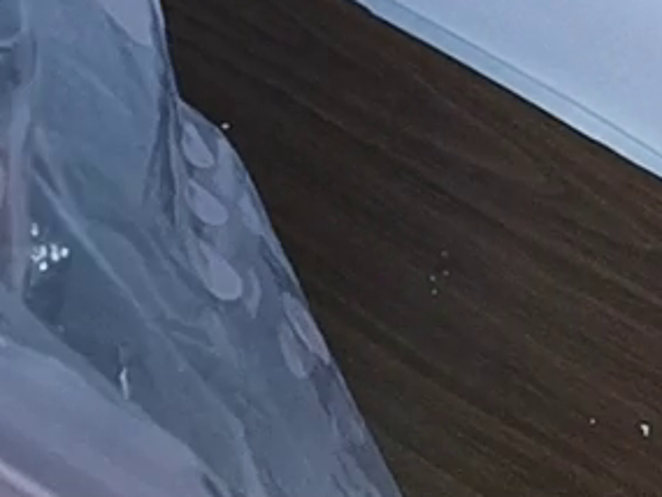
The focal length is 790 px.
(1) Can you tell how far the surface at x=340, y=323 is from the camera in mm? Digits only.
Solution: 383
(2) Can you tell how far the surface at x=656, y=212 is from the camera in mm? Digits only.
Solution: 455
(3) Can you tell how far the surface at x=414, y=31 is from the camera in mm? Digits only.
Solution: 496
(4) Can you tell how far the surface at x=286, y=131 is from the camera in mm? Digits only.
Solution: 432
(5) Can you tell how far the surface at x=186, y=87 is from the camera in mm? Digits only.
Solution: 433
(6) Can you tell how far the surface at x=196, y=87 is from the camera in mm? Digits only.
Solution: 435
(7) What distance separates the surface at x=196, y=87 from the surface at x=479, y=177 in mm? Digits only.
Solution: 169
